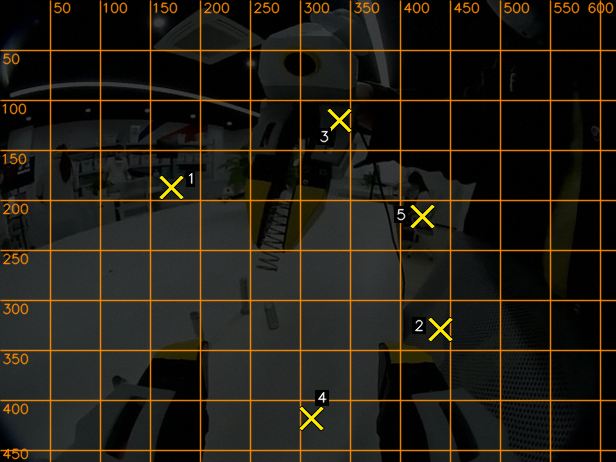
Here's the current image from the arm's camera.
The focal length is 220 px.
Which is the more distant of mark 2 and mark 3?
mark 2

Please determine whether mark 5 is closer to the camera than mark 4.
No

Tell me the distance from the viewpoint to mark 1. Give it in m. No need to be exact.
2.07

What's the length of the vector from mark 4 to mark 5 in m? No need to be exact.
2.93

